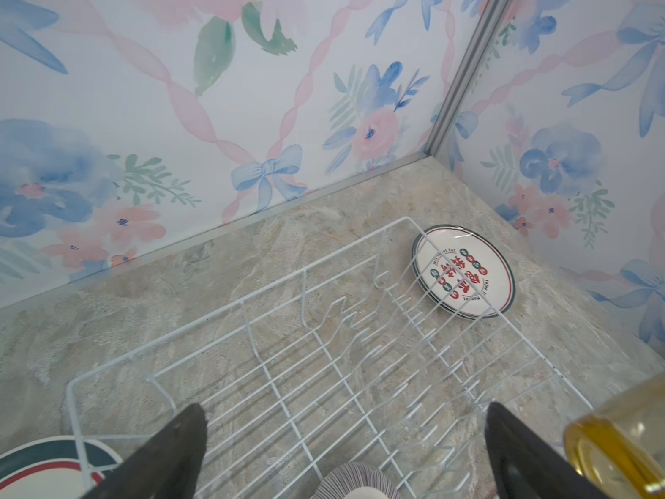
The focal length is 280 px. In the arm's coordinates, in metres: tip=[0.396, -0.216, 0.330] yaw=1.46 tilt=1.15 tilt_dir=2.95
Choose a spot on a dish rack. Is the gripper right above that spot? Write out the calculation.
Dish rack: pixel (330, 371)
Spot straight below the gripper: (296, 478)
Gap right in the image ≈ 0.036 m
Gap up in the image ≈ 0.117 m
Image right, in the arm's axes = (cos(yaw), sin(yaw)) = (cos(1.46), sin(1.46)) = (0.111, 0.994)
Image up, in the arm's axes = (-sin(yaw), cos(yaw)) = (-0.994, 0.111)
Move = gap right × image right + gap up × image up = 0.036 × (0.111, 0.994) + 0.117 × (-0.994, 0.111) = (-0.112, 0.049) m
New position = tip + move = (0.396, -0.216) + (-0.112, 0.049) = (0.284, -0.167) m
Distance to move = √((-0.112)² + 0.049²) = 0.122 m
Lined up (within 0.02 m)? 0.122 ≥ 0.02, so no
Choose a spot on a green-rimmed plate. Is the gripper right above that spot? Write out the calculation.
Green-rimmed plate: pixel (34, 473)
Spot straight below the gripper: (296, 478)
Gap right in the image ≈ -0.260 m
Gap up in the image ≈ 0.002 m
Image right, in the arm's axes = (cos(yaw), sin(yaw)) = (cos(1.46), sin(1.46)) = (0.111, 0.994)
Image up, in the arm's axes = (-sin(yaw), cos(yaw)) = (-0.994, 0.111)
Move = gap right × image right + gap up × image up = -0.260 × (0.111, 0.994) + 0.002 × (-0.994, 0.111) = (-0.031, -0.258) m
New position = tip + move = (0.396, -0.216) + (-0.031, -0.258) = (0.365, -0.474) m
Distance to move = √((-0.031)² + (-0.258)²) = 0.260 m
Lined up (within 0.02 m)? 0.260 ≥ 0.02, so no
